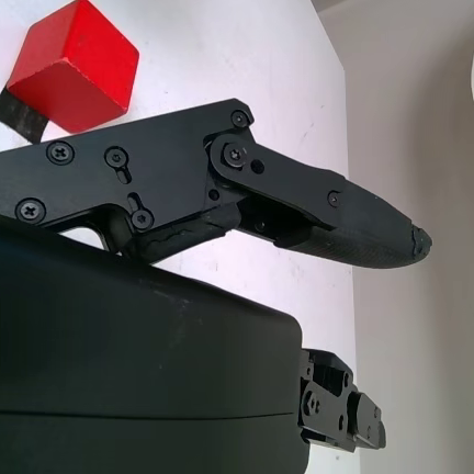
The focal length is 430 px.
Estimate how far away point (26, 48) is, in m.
0.243
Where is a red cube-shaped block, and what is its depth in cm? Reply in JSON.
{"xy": [74, 74], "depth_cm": 22.1}
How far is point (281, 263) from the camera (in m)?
0.485
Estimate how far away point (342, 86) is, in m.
0.914
